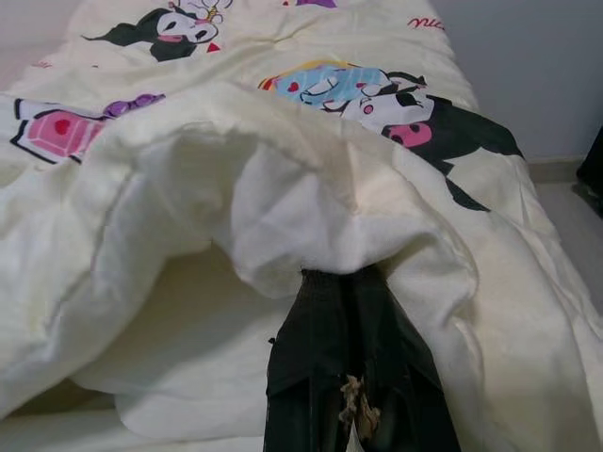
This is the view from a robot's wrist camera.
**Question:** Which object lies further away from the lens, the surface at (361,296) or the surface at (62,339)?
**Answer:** The surface at (62,339)

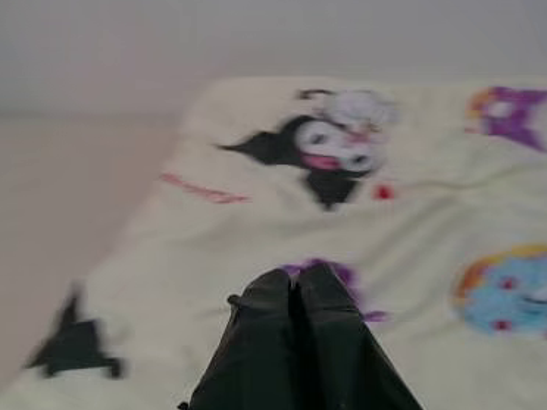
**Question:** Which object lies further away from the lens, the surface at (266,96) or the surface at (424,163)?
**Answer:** The surface at (266,96)

